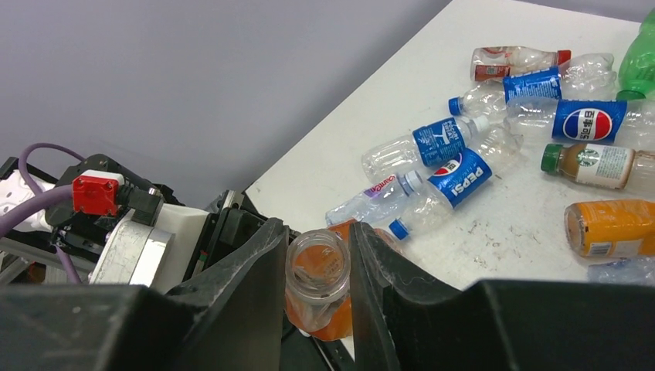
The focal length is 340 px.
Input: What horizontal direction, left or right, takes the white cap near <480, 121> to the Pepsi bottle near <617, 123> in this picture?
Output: right
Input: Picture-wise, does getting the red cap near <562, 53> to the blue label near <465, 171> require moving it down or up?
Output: down
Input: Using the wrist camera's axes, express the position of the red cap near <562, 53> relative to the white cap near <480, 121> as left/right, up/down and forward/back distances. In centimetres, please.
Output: 13.4 right, 11.0 up and 0.2 forward
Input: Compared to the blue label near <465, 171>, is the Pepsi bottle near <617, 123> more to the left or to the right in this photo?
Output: right
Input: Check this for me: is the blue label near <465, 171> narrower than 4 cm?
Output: no
